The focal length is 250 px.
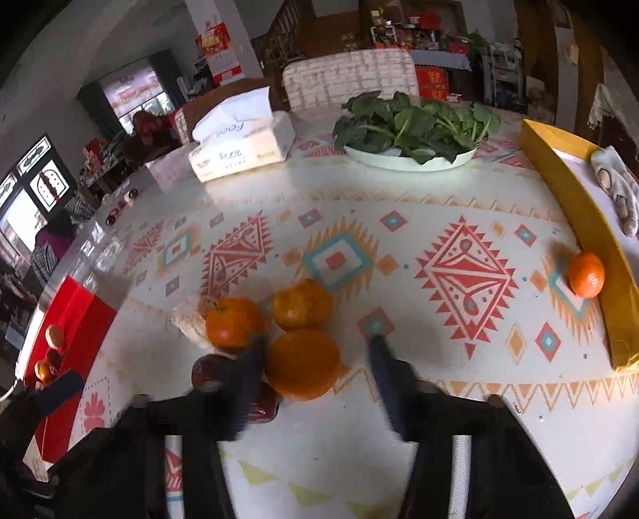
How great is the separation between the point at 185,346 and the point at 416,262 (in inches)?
6.79

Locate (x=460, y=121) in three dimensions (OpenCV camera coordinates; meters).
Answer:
(0.146, -0.155, 0.178)

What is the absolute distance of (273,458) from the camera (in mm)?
100

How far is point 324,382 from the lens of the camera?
10.1 centimetres

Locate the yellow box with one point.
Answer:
(559, 168)

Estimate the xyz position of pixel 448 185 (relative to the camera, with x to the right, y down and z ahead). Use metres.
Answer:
(0.122, -0.083, 0.191)

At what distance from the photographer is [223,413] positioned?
69 mm

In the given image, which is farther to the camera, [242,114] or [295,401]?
[242,114]

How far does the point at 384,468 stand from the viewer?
0.280ft

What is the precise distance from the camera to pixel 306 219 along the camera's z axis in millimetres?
206

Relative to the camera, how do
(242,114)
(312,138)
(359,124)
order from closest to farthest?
1. (359,124)
2. (242,114)
3. (312,138)

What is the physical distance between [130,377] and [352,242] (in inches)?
8.53

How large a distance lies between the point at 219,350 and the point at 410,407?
0.113 metres

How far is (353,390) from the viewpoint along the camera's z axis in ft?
0.377

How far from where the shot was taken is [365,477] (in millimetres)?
85

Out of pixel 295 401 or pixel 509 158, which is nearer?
pixel 295 401

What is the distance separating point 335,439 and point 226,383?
2.52 inches

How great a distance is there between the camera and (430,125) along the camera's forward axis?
169 millimetres
